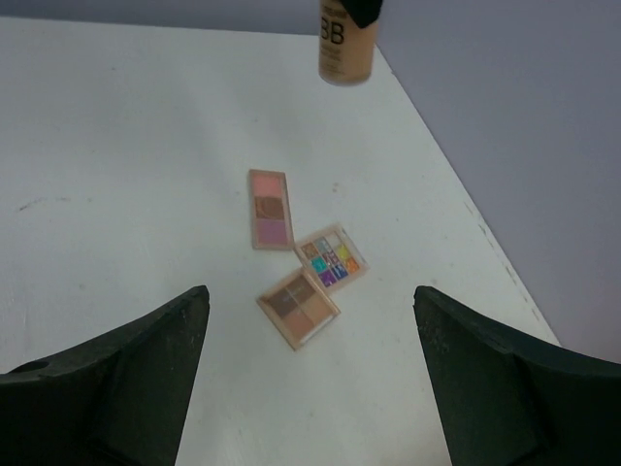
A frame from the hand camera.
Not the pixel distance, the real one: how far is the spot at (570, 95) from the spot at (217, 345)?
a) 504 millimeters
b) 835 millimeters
a)
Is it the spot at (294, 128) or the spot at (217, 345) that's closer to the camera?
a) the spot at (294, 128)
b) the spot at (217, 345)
b)
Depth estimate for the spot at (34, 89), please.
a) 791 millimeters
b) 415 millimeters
b)
